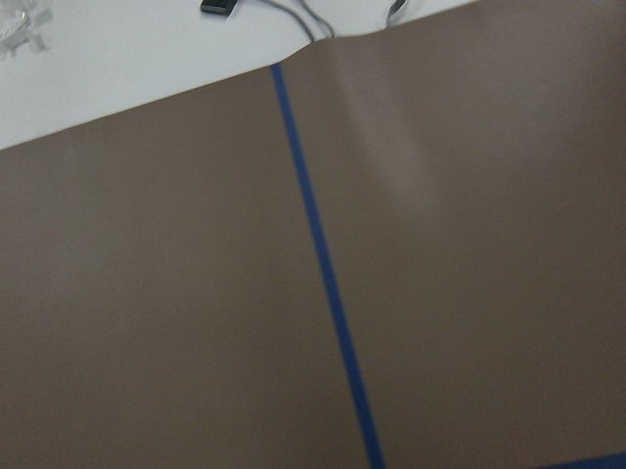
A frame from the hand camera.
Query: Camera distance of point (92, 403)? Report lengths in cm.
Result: That's 37.2 centimetres.
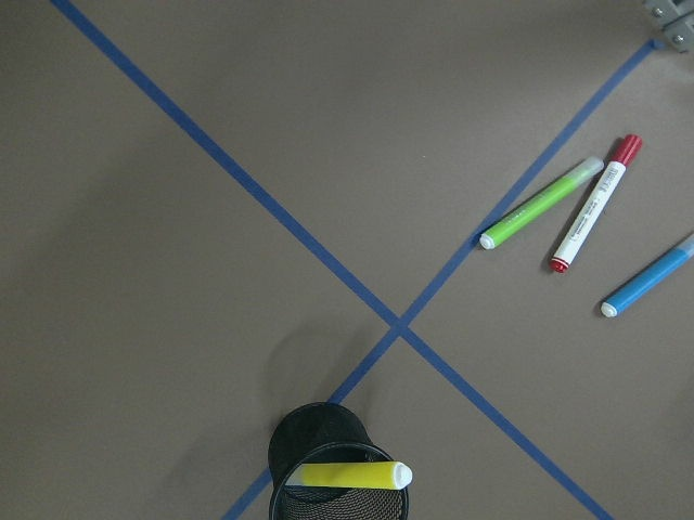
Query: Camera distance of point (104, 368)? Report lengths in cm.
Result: That's 38.0 centimetres.
